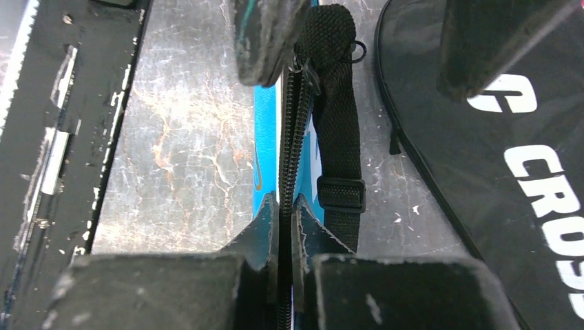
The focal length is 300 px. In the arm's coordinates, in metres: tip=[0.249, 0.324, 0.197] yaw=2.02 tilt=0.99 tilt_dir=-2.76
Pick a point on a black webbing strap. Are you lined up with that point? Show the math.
Black webbing strap: at (327, 36)
Spot straight below the gripper: (273, 197)
Gap right in the picture ≈ 0.009 m
Gap up in the picture ≈ 0.055 m
Picture right, in the arm's axes = (cos(yaw), sin(yaw)) = (cos(2.02), sin(2.02)) = (-0.434, 0.901)
Picture up, in the arm's axes = (-sin(yaw), cos(yaw)) = (-0.901, -0.434)
Move = gap right × picture right + gap up × picture up = 0.009 × (-0.434, 0.901) + 0.055 × (-0.901, -0.434) = (-0.053, -0.016) m
New position = tip + move = (0.249, 0.324) + (-0.053, -0.016) = (0.196, 0.308) m
Length of the move = √((-0.053)² + (-0.016)²) = 0.055 m
Lined up (within 0.02 m)? 0.055 ≥ 0.02, so no
